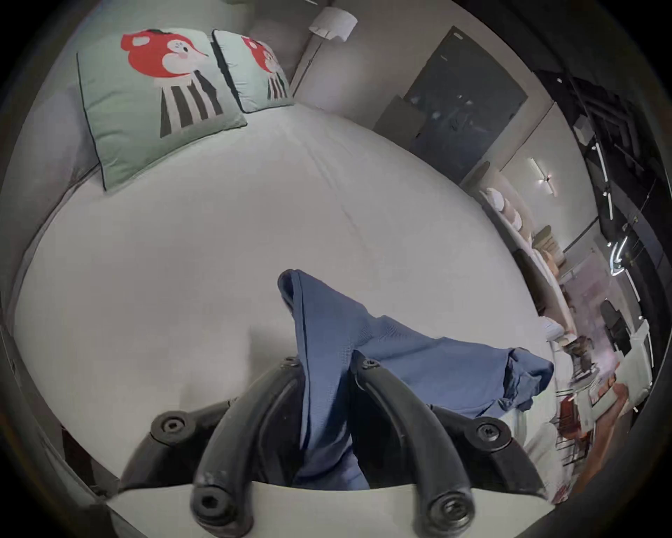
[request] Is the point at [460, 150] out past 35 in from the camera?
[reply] Yes.
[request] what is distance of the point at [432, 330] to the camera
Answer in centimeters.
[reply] 27.3 cm.
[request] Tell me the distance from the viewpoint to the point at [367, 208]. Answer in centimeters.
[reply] 39.2 cm.
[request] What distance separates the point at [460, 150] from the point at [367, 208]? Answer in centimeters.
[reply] 294.8 cm.
